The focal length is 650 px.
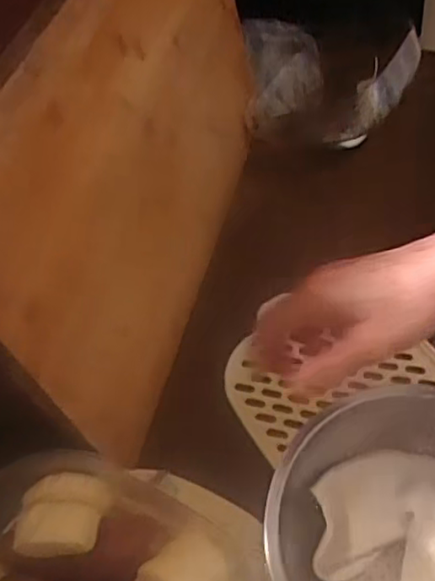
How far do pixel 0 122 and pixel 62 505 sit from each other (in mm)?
270

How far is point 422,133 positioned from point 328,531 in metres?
0.68

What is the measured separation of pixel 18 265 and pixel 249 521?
301mm

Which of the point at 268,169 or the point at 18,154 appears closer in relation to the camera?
the point at 18,154

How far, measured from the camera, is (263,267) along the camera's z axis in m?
1.13

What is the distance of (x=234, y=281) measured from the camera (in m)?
1.14

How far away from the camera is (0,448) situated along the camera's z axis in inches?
25.44

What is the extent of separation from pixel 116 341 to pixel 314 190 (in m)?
0.51

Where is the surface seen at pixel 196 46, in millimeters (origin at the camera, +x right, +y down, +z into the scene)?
(-22, -270, 728)

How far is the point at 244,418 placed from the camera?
684 mm

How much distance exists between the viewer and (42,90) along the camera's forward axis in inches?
18.64

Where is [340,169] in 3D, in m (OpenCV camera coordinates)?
(0.189, -0.185, 0.980)

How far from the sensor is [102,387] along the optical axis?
1.948 feet

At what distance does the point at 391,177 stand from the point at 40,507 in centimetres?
76.1

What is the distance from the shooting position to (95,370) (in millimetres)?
583

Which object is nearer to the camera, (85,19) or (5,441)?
(85,19)

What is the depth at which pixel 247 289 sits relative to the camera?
1.16 meters

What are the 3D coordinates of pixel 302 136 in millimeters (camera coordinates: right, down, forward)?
(120, -216, 905)

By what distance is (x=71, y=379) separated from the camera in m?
0.56

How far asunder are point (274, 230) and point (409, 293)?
0.70 meters

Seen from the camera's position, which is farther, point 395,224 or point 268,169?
point 395,224

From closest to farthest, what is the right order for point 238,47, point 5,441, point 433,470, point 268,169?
point 433,470
point 5,441
point 238,47
point 268,169

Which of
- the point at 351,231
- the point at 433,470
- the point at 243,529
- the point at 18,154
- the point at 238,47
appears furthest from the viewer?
the point at 351,231
